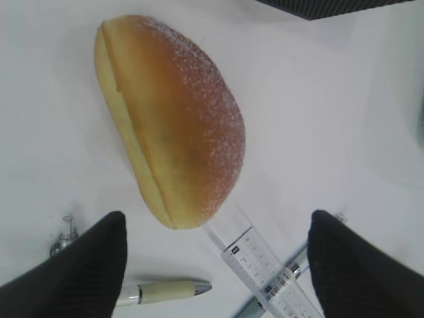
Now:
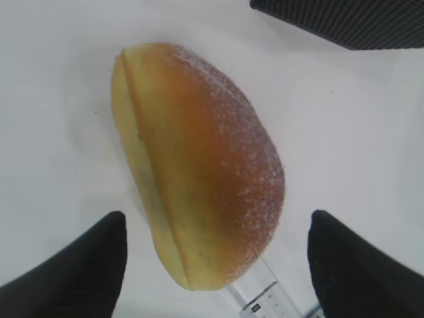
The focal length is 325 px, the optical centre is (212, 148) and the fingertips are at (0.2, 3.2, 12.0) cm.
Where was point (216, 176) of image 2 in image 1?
[182, 119]
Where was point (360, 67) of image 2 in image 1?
[319, 34]
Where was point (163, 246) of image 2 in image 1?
[145, 185]
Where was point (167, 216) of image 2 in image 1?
[145, 156]
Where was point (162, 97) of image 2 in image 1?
[134, 55]
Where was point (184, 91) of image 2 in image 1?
[152, 50]
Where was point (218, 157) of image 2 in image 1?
[183, 104]
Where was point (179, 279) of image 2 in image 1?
[162, 216]
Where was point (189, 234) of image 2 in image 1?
[164, 171]
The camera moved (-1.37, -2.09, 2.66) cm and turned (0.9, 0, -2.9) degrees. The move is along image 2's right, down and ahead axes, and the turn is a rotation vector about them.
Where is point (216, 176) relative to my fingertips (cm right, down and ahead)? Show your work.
Match in image 1: (182, 119)
Lens distortion: small
Corrected for the turn = (182, 119) rotated by (-0.9, 0, 2.9) degrees = (183, 123)
Disparity in y = 123 - 176 = -53 px
Pixels from centre = 123 - 148 = -25 px
Depth = (focal length × move down - pixels from centre × move ahead) / disparity = (325 × (-2.09) - (-25) × 2.66) / (-53) = (-679.25 - (-66.5)) / (-53) = -612.75 / (-53) = 11.6 cm
Right of the camera = (x - centre x) × depth / focal length = (216 - 212) × 11.6 / 325 = 0.1 cm
Down from the camera = (y - centre y) × depth / focal length = (176 - 148) × 11.6 / 325 = 1.0 cm
Offset = (right, down, depth) - fingertips = (0.1, 1.0, 11.6) - (0.2, 3.2, 12.0) = (-0.1, -2.2, -0.4) cm
Between the fingers? no
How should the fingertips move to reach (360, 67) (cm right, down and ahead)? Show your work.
Match in image 1: (319, 34)
Lens distortion: small
Corrected for the turn = (319, 34) rotated by (-0.9, 0, 2.9) degrees = (324, 45)
Disparity in x = 324 - 360 = -36 px
Pixels from centre = 324 - 212 = 112 px
Depth = (focal length × move right - pixels from centre × move ahead) / disparity = (325 × (-1.37) - 112 × 2.66) / (-36) = (-445.25 - 297.92) / (-36) = -743.17 / (-36) = 20.6 cm
Right of the camera ≈ 9.3 cm
Down from the camera ≈ -5.0 cm
Offset = (right, down, depth) - fingertips = (9.3, -5.0, 20.6) - (0.2, 3.2, 12.0) = (9.1, -8.2, 8.6) cm
Between the fingers? no
